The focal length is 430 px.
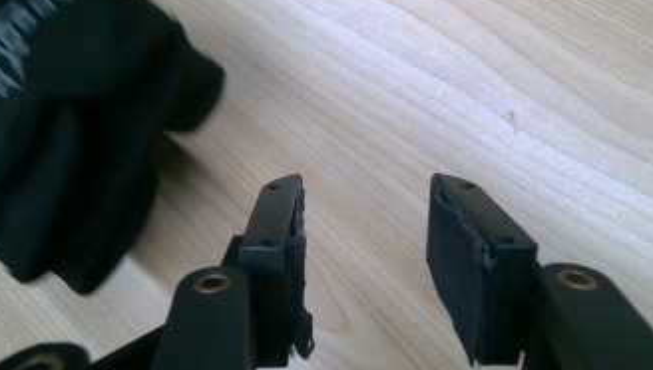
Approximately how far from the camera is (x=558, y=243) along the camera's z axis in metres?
0.156

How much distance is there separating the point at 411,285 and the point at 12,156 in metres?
0.133

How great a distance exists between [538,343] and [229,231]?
12.6cm

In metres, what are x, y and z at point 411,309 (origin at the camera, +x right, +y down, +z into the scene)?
(0.031, 0.045, 0.158)

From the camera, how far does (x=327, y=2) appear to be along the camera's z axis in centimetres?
18.9

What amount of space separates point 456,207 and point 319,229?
87 mm

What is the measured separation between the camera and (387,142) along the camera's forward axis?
0.172m

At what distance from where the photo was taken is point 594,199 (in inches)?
6.20

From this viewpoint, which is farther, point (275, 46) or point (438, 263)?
point (275, 46)

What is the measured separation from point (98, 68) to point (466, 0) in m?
0.144

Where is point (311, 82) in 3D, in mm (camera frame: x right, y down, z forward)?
(-6, -43, 181)

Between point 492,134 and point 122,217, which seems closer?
point 122,217

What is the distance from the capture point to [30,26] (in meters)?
0.119

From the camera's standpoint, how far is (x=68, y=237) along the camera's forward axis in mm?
136

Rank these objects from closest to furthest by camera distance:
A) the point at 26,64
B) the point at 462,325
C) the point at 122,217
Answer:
the point at 462,325, the point at 26,64, the point at 122,217

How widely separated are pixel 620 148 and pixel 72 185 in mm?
188

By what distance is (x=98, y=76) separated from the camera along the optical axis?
118 mm

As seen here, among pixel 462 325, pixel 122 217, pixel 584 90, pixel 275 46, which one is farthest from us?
pixel 275 46

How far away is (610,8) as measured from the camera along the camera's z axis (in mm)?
172

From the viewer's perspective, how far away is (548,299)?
0.066 m

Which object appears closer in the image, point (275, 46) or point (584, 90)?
point (584, 90)

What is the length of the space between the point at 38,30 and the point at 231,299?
0.337 feet

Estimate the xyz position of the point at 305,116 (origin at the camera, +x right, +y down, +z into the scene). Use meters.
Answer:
(-0.009, -0.028, 0.179)
